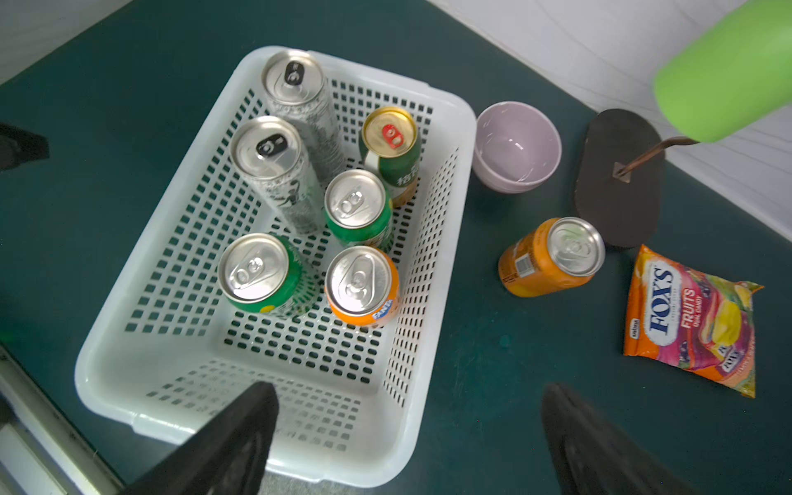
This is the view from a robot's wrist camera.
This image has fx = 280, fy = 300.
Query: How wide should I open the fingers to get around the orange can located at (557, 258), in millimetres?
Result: Roughly 65 millimetres.
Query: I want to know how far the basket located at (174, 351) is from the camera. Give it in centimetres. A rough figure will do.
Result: It's about 27 centimetres away.
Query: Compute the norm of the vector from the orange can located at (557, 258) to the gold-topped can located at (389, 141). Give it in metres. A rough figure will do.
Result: My estimate is 0.19 metres.
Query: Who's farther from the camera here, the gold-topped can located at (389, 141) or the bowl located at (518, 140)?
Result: The bowl is more distant.
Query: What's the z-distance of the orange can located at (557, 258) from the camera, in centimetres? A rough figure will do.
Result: 27 centimetres or so.
